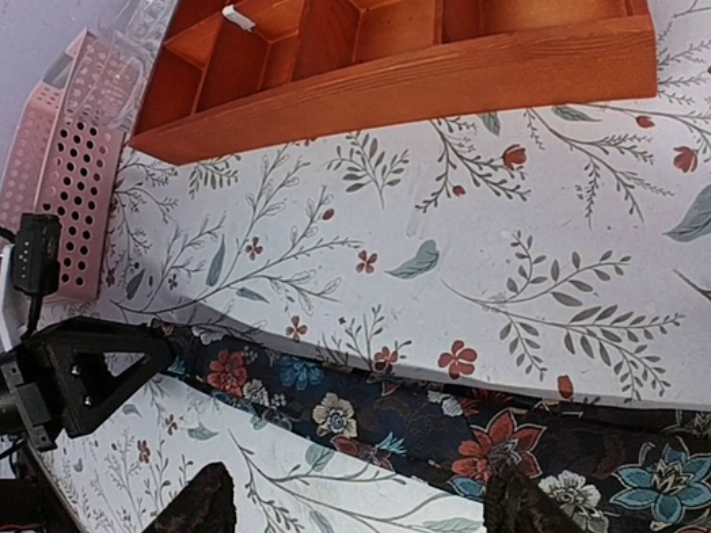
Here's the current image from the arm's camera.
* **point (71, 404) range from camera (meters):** 0.239
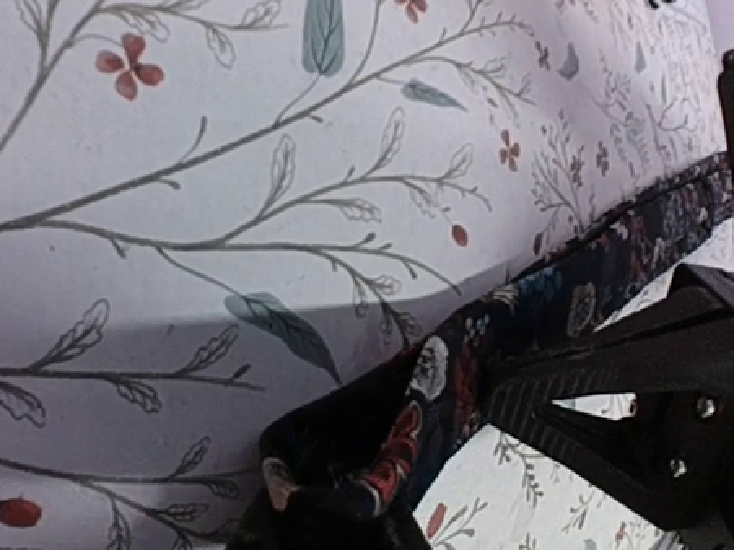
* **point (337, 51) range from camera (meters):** 0.123
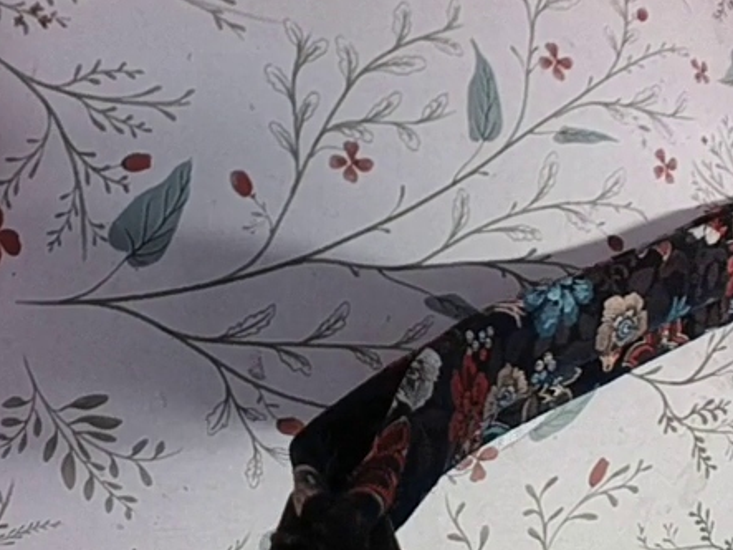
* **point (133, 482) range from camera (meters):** 0.148
